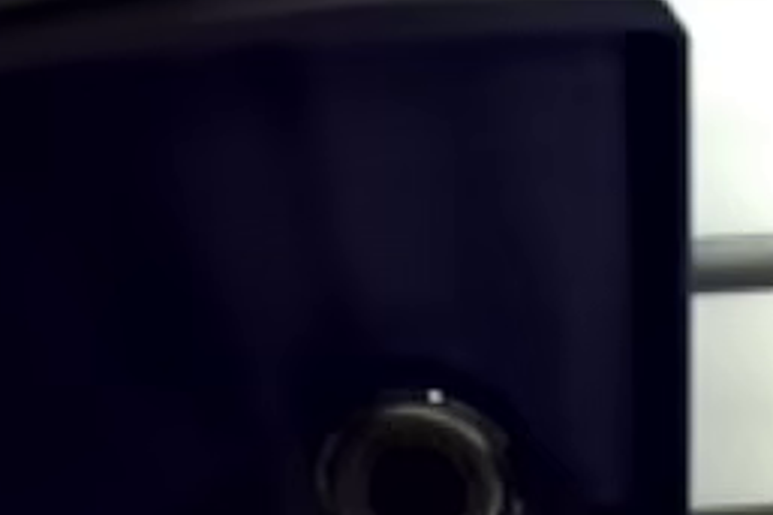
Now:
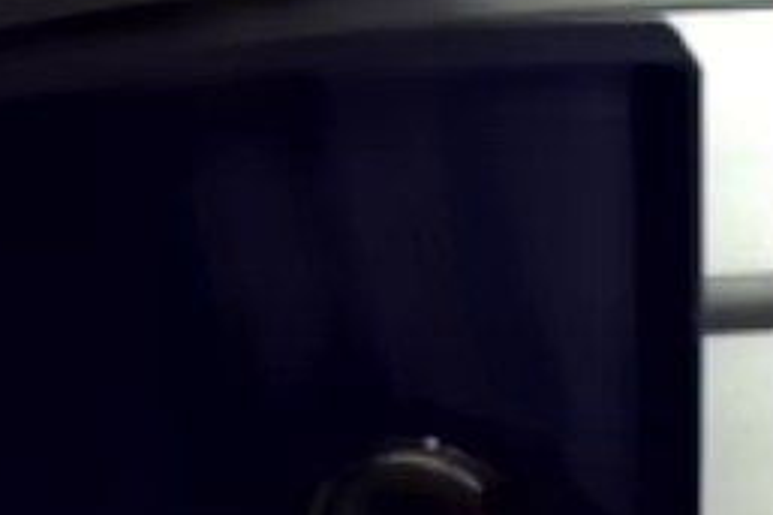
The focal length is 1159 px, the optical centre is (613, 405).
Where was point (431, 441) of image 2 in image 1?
[434, 394]
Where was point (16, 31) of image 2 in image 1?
[35, 6]
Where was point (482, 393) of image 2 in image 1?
[481, 350]
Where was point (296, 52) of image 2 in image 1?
[303, 25]
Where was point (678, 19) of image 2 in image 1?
out of view
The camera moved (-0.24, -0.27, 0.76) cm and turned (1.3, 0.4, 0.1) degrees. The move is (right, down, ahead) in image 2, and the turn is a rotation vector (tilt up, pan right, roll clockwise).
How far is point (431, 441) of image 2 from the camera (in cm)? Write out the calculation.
Match in image 1: (434, 394)
Lens distortion: small
Corrected for the turn = (434, 394) rotated by (-1.3, -0.4, -0.1) degrees = (426, 421)
Shift in y = 421 - 441 = -20 px
Pixels from centre = 421 - 405 = 16 px
Depth = (focal length * move down - pixels from centre * move ahead) / shift = (1159 * (-0.27) - 16 * 0.76) / (-20) = (-312.93 - 12.16) / (-20) = -325.09 / (-20) = 16.3 cm
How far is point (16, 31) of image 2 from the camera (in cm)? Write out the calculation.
Match in image 1: (35, 6)
Lens distortion: too large to triangulate
Estimated depth ~ 15.6 cm
